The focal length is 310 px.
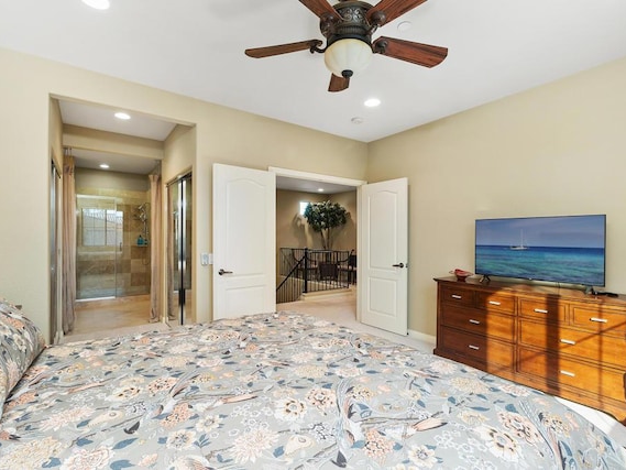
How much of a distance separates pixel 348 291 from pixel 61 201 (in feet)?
17.8

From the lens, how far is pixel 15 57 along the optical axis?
2.40 metres

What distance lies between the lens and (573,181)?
297cm

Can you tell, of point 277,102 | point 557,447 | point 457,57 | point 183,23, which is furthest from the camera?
point 277,102

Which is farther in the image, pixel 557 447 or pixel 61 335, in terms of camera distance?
pixel 61 335

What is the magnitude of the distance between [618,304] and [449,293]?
1.30 metres

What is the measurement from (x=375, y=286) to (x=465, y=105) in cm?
253

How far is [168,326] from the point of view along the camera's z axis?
434 cm

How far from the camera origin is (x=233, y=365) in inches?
57.2

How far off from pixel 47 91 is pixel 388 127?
3.62 meters

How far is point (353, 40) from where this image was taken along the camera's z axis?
67.4 inches

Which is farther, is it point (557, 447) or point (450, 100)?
point (450, 100)

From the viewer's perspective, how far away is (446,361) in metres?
1.54

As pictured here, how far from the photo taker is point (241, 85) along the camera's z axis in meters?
3.00

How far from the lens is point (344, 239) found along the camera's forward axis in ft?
31.0

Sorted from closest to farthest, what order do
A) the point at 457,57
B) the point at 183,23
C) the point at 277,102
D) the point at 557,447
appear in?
the point at 557,447
the point at 183,23
the point at 457,57
the point at 277,102

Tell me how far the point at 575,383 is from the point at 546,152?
6.69 feet

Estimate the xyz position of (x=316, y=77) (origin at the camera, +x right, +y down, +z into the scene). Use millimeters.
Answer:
(24, -1430, 2866)

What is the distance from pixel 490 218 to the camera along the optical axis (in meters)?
3.50

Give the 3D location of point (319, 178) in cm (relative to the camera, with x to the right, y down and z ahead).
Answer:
(8, -78, 437)

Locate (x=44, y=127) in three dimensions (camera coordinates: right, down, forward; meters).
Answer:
(-2.22, -0.89, 2.50)

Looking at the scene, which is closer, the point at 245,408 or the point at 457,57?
the point at 245,408

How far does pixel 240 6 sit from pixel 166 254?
3.55 meters
